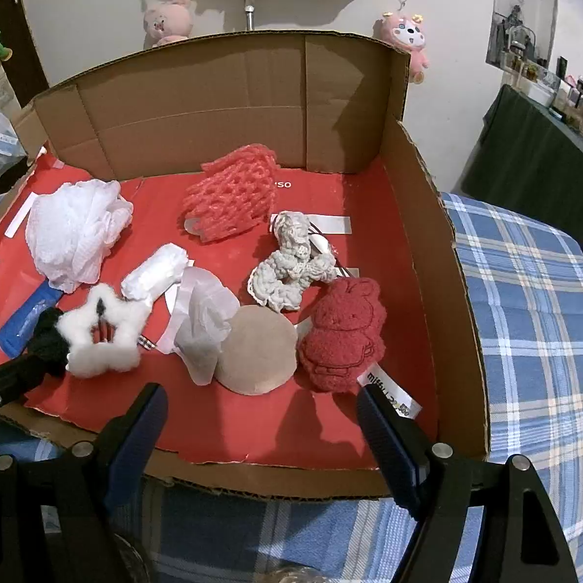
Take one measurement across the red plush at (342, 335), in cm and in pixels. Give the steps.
Real span ≈ 4.1 cm
Edges: (304, 334), (381, 336)
Span in pixels = √((381 − 304)² + (336 − 334)²) = 77 px
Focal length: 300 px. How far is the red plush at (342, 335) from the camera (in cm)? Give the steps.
Depth = focal length × real span / span in pixels = 300 × 4.1 / 77 = 16.0 cm
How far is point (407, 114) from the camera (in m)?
0.850
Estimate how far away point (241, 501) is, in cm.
13.5
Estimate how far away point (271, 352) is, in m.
0.166
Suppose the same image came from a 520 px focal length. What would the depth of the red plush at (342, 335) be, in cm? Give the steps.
Depth = focal length × real span / span in pixels = 520 × 4.1 / 77 = 27.7 cm
